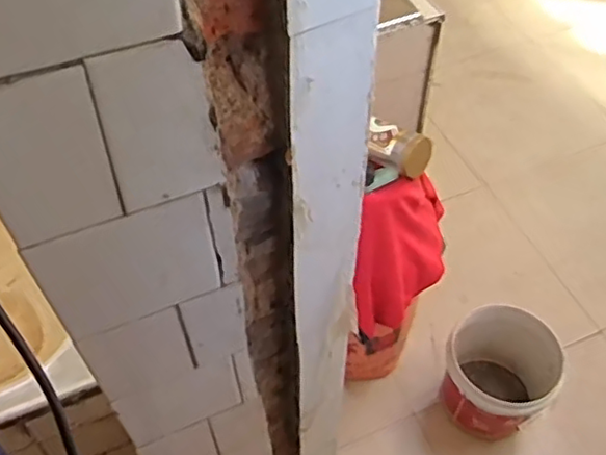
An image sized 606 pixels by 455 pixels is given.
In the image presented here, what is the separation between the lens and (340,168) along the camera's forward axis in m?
0.619

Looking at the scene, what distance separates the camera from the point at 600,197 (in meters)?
2.372

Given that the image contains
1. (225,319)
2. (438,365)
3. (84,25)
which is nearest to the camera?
(84,25)

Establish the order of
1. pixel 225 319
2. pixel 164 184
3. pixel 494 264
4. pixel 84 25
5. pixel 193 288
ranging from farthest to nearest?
pixel 494 264, pixel 225 319, pixel 193 288, pixel 164 184, pixel 84 25

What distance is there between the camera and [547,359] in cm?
161.9

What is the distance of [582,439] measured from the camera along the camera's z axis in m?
1.845

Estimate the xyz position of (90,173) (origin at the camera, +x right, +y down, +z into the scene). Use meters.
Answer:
(-0.157, -0.040, 0.488)

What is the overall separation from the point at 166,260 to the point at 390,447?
1275 mm

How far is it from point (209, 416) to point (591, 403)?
137.7 cm

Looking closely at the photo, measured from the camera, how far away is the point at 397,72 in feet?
5.328

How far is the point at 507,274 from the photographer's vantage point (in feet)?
6.719

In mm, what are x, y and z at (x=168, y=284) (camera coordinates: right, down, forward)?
(-130, 56, 637)

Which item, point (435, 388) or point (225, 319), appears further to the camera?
point (435, 388)

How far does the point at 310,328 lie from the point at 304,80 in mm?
386

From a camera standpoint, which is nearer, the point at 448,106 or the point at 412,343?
the point at 412,343

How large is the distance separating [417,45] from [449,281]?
79.7cm

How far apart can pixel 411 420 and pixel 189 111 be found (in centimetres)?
145.1

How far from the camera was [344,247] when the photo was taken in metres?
0.717

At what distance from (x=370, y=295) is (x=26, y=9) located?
111.8 centimetres

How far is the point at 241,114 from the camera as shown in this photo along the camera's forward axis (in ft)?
1.745

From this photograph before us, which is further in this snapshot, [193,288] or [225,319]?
[225,319]

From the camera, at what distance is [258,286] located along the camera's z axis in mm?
740

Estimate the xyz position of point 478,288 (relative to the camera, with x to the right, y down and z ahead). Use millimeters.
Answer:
(552, 193, 2047)
